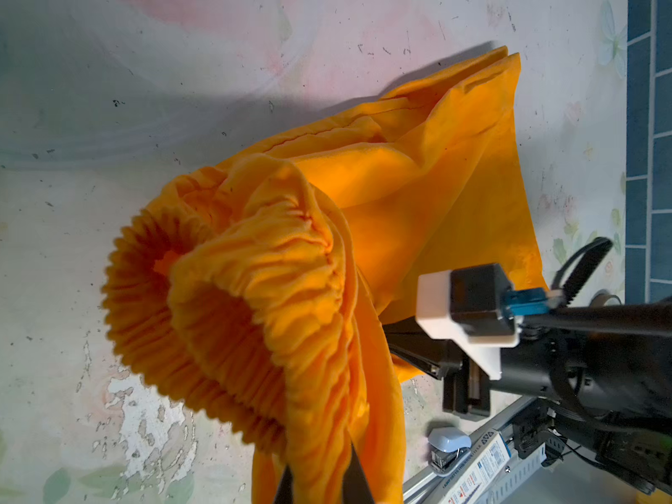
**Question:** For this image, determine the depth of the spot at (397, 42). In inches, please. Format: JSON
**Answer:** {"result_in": 12.1}

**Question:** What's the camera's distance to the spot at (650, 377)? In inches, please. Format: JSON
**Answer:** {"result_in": 5.7}

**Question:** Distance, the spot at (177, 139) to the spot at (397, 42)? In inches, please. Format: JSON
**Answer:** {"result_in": 9.2}

